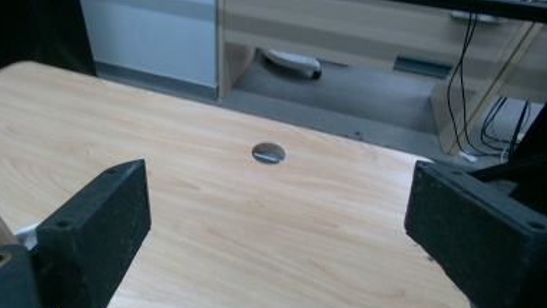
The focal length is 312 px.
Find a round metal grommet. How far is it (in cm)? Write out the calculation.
Position in the image: (268, 152)
Opposite edges: (252, 153), (284, 153)
Size in the image = 284 − 252 = 32 px
Physical size ≈ 4.7 cm
Distance = focal length × physical size / size in the image = 312 × 4.7 / 32 = 45.8 cm
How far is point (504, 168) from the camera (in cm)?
117.2
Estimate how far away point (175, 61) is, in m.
1.649
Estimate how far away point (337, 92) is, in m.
1.870
